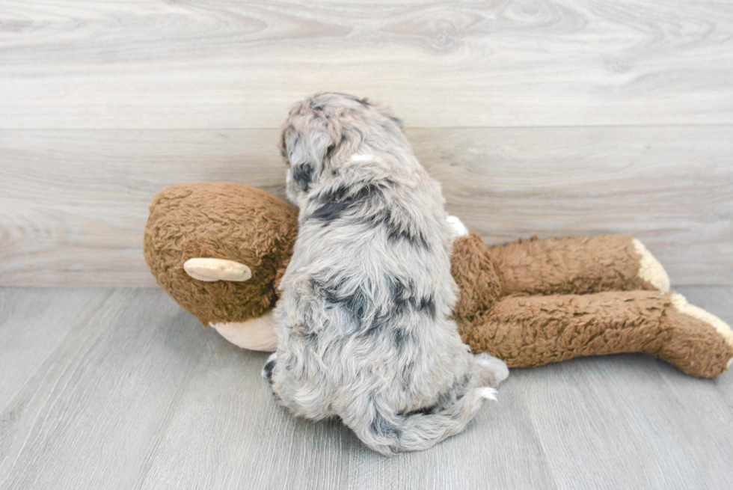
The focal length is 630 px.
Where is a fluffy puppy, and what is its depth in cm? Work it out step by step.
Pixel: (371, 285)
Edge pixels: (332, 93), (404, 449)
Size in pixels = sqrt((404 - 332)^2 + (449 - 93)^2) = 363 px
Actual size ≈ 30.0 cm
Distance from the camera = focal length * actual size / size in pixels = 630 * 30.0 / 363 = 52.1 cm
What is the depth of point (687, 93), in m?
0.642
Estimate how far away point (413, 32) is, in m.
0.621
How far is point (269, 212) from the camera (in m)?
0.594
